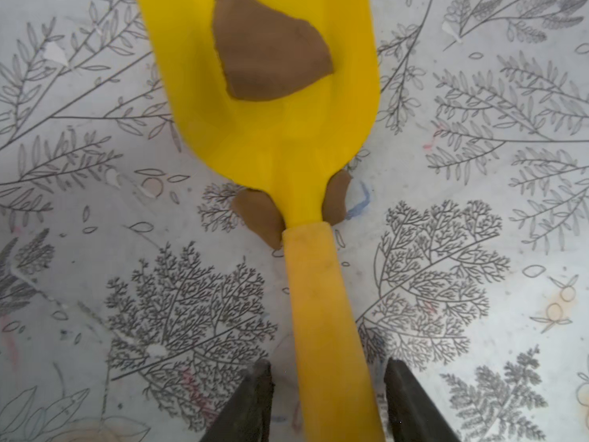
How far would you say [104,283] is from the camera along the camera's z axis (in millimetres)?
102

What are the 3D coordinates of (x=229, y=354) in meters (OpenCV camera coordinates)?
(-0.022, 0.045, 0.098)

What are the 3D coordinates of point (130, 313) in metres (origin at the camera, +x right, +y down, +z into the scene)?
(-0.057, 0.030, 0.101)

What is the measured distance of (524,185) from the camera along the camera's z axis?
0.097 m

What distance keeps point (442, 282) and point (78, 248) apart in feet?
0.433

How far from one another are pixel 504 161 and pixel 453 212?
29 millimetres

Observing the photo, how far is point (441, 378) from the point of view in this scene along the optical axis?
0.095 metres

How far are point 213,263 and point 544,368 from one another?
5.21 inches

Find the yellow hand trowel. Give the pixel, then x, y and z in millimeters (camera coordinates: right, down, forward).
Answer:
(268, 139), at (-8, -26, 93)

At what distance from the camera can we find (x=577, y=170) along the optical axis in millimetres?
96

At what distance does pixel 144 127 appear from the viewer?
10.3cm

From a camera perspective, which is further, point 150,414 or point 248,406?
point 150,414

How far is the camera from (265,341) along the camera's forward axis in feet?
0.321

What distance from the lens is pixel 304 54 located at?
88 millimetres

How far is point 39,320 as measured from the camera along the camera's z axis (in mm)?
103

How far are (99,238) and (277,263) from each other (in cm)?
6.3

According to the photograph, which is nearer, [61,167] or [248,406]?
[248,406]

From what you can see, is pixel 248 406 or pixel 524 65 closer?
pixel 248 406
